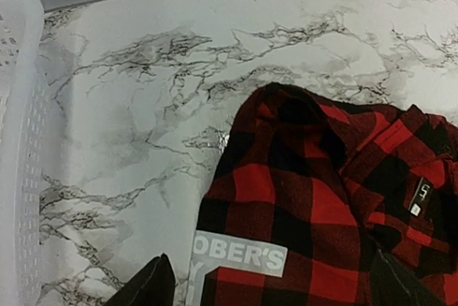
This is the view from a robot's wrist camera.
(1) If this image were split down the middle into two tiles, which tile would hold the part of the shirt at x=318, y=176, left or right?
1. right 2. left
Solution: 1. right
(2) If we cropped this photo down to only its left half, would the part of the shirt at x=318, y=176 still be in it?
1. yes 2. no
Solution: 2. no
